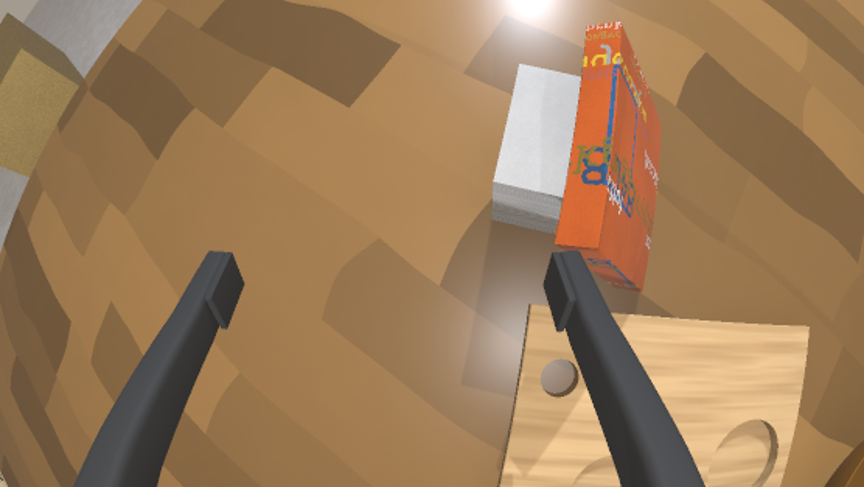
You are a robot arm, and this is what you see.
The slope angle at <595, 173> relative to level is 32 deg.
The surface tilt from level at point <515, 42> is 0 deg.
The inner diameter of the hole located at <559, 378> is 2.0 cm.
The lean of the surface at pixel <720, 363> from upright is 90 deg.
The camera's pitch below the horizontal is 77 deg.
